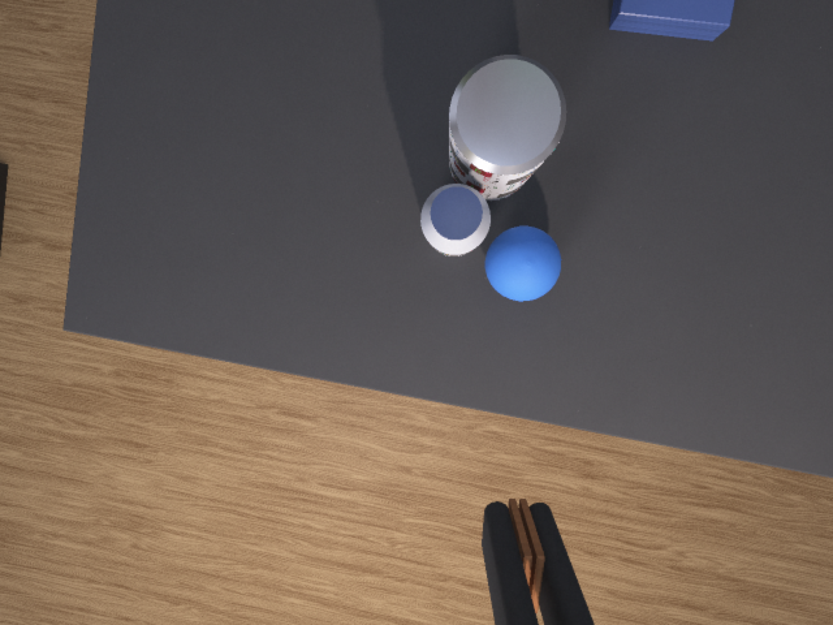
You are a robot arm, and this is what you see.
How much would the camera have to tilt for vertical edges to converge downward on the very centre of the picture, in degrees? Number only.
7
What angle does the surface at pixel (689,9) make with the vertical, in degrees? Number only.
90
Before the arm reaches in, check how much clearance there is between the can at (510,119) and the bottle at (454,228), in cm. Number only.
0.6
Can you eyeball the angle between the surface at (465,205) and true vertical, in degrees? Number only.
90
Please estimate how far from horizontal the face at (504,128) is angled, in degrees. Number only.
0
